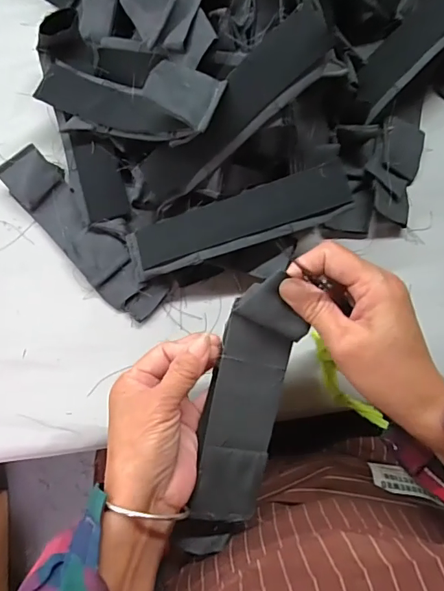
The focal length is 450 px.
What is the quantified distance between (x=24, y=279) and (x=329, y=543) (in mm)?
338

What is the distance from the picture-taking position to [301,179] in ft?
1.193

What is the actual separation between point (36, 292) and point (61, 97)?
0.182 metres

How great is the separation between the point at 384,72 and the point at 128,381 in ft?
1.141

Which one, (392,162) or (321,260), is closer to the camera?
(321,260)

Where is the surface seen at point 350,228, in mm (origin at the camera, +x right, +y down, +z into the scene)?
(121, -63, 423)

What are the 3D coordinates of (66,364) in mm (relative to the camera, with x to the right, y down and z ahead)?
(-140, 62, 406)

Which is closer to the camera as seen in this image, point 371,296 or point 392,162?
point 371,296

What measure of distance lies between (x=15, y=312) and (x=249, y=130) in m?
0.265

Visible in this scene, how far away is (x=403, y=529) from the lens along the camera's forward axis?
30.9 cm

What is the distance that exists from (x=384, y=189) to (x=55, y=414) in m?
0.354

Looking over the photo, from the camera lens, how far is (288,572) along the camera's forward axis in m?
0.219

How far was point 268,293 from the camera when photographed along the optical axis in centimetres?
29.2

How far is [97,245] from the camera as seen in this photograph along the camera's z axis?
415 millimetres

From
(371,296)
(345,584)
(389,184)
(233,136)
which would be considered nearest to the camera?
(345,584)

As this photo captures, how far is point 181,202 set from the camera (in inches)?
15.88

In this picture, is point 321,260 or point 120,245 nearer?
point 321,260

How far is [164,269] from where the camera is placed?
1.269 feet

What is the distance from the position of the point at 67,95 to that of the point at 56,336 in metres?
0.222

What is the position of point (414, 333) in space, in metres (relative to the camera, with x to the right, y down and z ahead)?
(0.113, 0.022, 0.268)

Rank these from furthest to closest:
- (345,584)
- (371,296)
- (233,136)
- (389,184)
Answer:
(389,184) > (233,136) > (371,296) > (345,584)

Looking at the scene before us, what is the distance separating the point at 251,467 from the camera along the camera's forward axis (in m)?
0.311

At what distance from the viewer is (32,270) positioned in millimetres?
425
